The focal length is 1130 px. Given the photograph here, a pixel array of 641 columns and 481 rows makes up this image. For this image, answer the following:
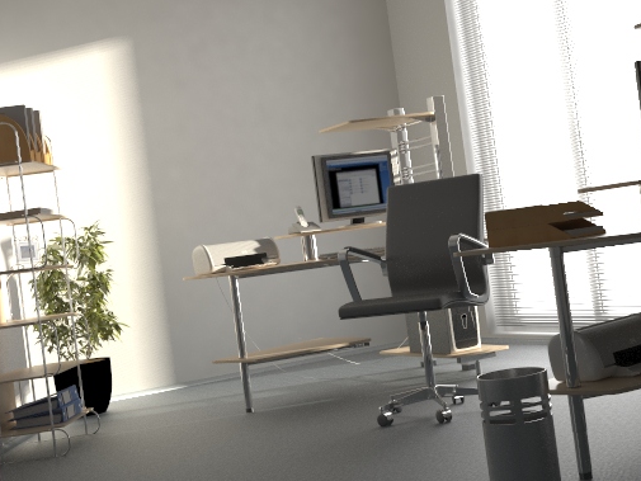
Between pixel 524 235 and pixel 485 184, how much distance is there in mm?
4259

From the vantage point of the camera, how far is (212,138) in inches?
305

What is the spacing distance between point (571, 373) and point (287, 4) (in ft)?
17.1

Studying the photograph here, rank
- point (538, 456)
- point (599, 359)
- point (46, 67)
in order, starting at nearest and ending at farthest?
1. point (538, 456)
2. point (599, 359)
3. point (46, 67)

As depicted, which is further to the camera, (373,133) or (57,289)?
(373,133)

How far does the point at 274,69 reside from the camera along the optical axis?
797 cm

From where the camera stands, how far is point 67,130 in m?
7.36

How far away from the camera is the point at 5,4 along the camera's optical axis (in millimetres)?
7238

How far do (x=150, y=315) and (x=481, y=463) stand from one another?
4040mm

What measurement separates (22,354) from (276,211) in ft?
7.26

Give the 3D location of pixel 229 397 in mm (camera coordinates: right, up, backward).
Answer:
(-521, -909, -6648)

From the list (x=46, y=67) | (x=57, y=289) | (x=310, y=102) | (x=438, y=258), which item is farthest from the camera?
(x=310, y=102)

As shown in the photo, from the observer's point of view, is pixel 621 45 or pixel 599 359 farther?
pixel 621 45

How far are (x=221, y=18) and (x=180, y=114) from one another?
2.46 feet

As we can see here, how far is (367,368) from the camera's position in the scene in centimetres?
711

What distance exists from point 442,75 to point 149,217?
2217 millimetres

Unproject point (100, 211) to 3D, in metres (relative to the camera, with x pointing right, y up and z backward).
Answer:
(-1.40, 0.19, -7.41)

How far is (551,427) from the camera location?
3216 mm

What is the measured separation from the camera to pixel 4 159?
18.3 ft

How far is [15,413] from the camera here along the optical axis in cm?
555

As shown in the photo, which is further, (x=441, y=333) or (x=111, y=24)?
(x=111, y=24)

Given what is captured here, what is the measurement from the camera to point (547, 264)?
285 inches

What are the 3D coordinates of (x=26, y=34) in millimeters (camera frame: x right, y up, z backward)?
(-1838, 1295, -7278)
